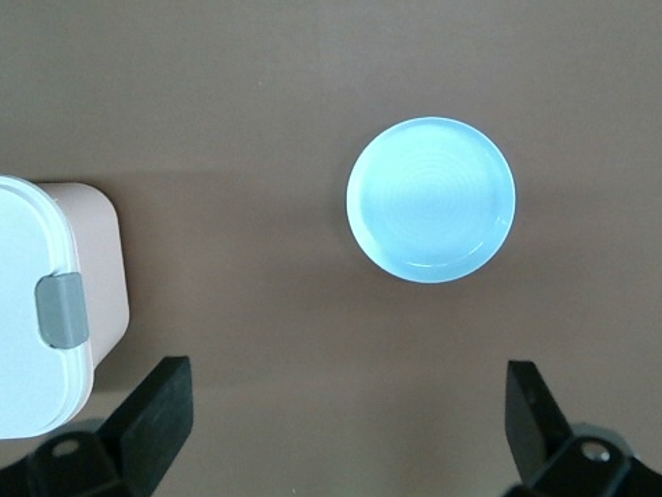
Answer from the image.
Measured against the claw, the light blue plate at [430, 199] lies right.
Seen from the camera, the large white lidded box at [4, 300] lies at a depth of 0.457 m.
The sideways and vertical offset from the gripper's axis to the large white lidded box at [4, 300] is 0.317 m to the left and 0.080 m down.
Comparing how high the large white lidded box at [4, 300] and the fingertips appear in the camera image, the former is higher.
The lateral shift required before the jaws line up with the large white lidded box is 0.317 m to the left.
